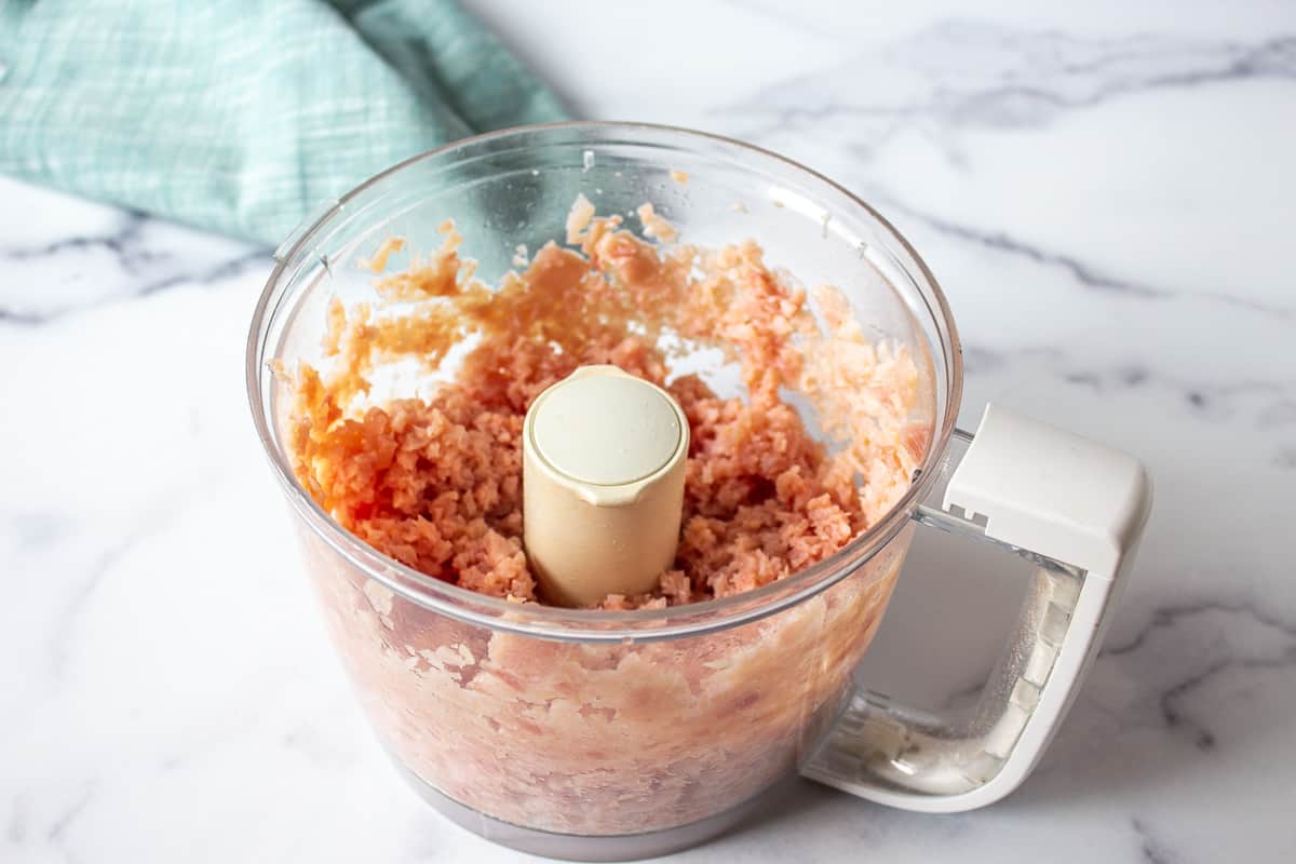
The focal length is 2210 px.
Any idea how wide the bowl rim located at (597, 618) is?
The breadth of the bowl rim located at (597, 618) is about 17.3 centimetres.

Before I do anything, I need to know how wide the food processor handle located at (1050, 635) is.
The food processor handle located at (1050, 635) measures 6.0 centimetres across.

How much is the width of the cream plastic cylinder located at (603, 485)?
To fit around the cream plastic cylinder located at (603, 485), the fingers should spread 4.5 centimetres.

